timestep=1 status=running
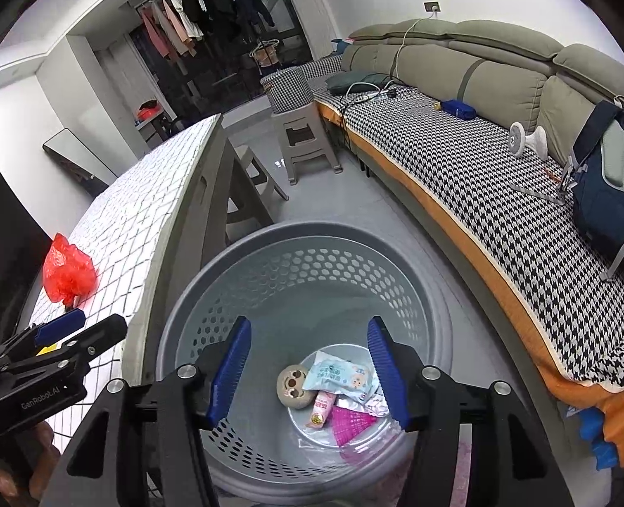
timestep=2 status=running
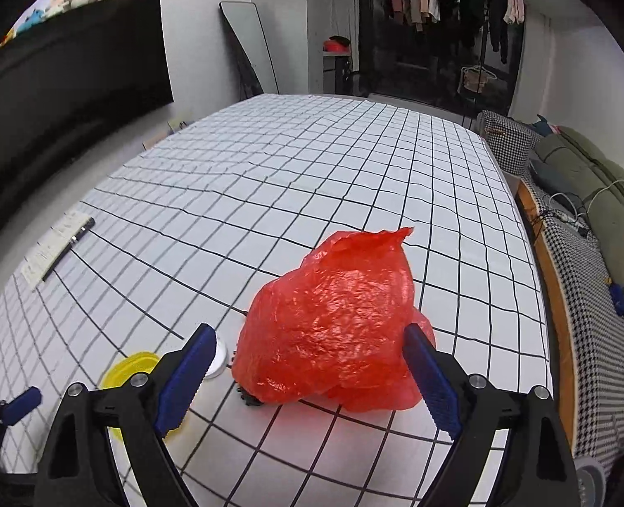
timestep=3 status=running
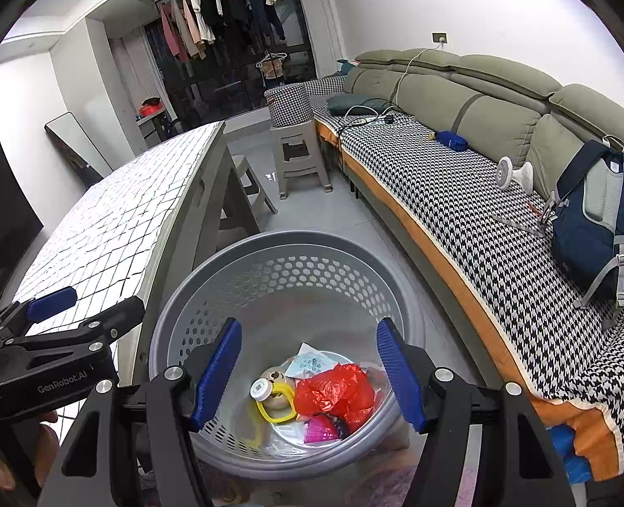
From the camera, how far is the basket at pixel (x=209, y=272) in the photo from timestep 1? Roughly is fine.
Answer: 0.3m
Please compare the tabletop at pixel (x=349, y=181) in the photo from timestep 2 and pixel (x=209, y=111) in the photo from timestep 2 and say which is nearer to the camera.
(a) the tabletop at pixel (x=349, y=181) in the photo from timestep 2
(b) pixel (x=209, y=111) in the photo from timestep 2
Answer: a
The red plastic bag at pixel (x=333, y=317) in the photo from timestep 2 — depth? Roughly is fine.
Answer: 0.1m
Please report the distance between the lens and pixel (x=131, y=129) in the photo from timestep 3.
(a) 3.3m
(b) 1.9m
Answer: b
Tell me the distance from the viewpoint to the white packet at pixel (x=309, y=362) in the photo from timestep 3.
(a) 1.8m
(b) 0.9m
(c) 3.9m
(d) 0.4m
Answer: d
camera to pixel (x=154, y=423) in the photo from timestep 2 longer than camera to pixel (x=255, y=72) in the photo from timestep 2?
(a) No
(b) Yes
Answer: a
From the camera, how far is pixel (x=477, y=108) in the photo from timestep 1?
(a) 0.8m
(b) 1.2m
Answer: a
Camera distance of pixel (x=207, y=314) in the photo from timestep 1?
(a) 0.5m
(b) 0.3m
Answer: b
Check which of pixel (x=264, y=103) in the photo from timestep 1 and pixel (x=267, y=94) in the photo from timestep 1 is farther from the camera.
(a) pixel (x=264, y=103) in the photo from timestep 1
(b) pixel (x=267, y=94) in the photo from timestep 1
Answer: a
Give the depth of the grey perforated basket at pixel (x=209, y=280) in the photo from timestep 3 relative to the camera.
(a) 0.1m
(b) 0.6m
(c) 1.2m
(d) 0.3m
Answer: d
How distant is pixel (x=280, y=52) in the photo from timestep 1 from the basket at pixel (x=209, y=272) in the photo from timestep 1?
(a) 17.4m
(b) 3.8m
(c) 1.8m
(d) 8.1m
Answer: b
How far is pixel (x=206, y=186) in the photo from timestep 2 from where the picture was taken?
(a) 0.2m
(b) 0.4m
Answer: b
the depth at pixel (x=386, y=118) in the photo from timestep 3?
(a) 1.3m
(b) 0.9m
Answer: a
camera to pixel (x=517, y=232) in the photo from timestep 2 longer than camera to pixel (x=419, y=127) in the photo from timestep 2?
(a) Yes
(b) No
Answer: b
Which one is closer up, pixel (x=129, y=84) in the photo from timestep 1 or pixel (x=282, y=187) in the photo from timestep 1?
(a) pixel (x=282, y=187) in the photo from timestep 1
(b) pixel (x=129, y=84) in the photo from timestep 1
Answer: a
